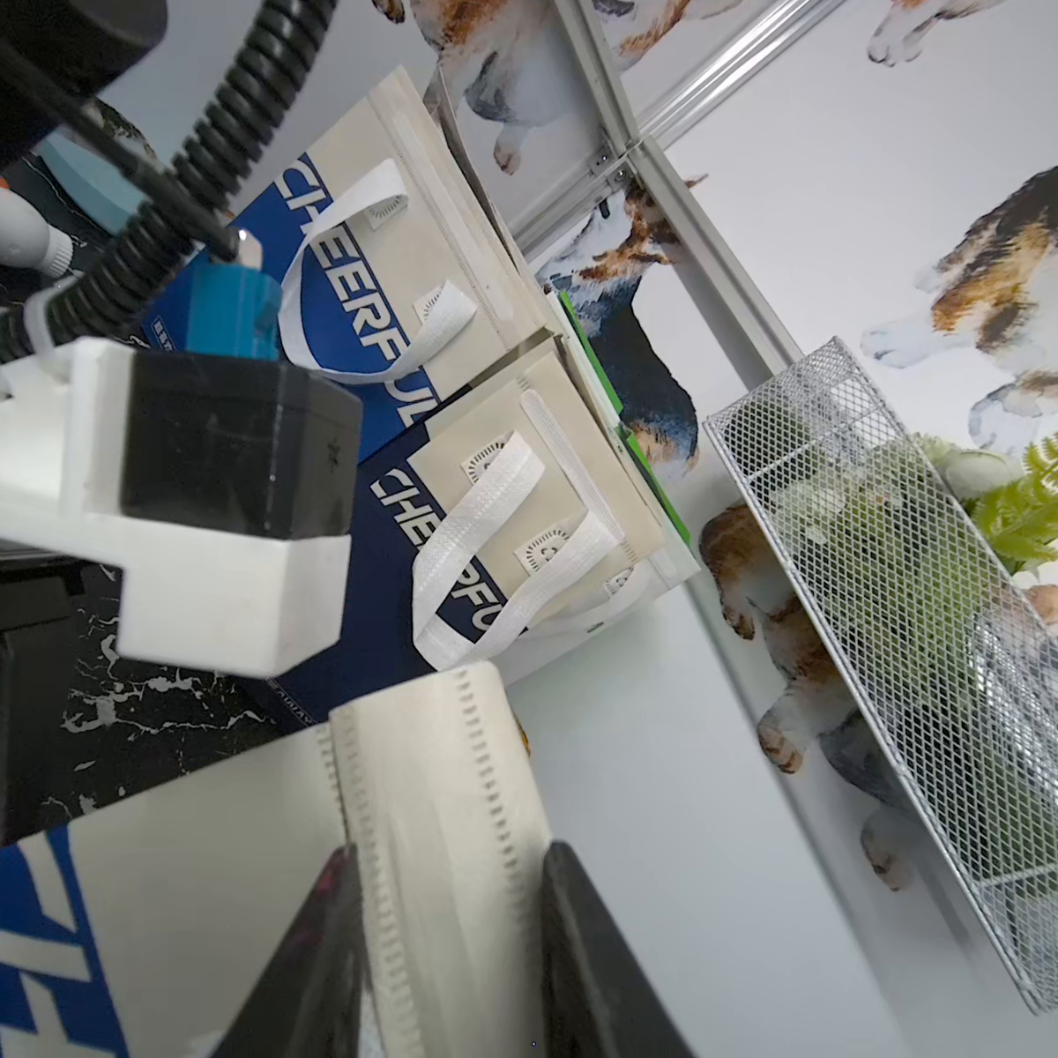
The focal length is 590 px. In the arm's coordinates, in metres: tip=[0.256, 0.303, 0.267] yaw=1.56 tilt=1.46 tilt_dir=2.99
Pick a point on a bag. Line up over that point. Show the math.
Bag: at (412, 302)
Spot straight below the gripper: (459, 874)
Error right in the image ≈ -0.004 m
Error up in the image ≈ 0.358 m
Image right, in the arm's axes = (cos(yaw), sin(yaw)) = (cos(1.56), sin(1.56)) = (0.011, 1.000)
Image up, in the arm's axes = (-sin(yaw), cos(yaw)) = (-1.000, 0.011)
Move = error right * image right + error up * image up = -0.004 * (0.011, 1.000) + 0.358 * (-1.000, 0.011) = (-0.358, 0.000) m
Goal = tip + move = (0.256, 0.303) + (-0.358, 0.000) = (-0.102, 0.303) m
Distance to move = sqrt((-0.358)^2 + 0.000^2) = 0.358 m
Lined up before moving (within 0.02 m)? 0.358 >= 0.02, so no
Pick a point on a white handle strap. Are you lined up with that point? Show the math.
White handle strap: at (376, 192)
Spot straight below the gripper: (459, 874)
Error right in the image ≈ -0.062 m
Error up in the image ≈ 0.386 m
Image right, in the arm's axes = (cos(yaw), sin(yaw)) = (cos(1.56), sin(1.56)) = (0.011, 1.000)
Image up, in the arm's axes = (-sin(yaw), cos(yaw)) = (-1.000, 0.011)
Move = error right * image right + error up * image up = -0.062 * (0.011, 1.000) + 0.386 * (-1.000, 0.011) = (-0.387, -0.058) m
Goal = tip + move = (0.256, 0.303) + (-0.387, -0.058) = (-0.131, 0.245) m
Distance to move = sqrt((-0.387)^2 + (-0.058)^2) = 0.391 m
Lined up (within 0.02 m)? 0.391 >= 0.02, so no
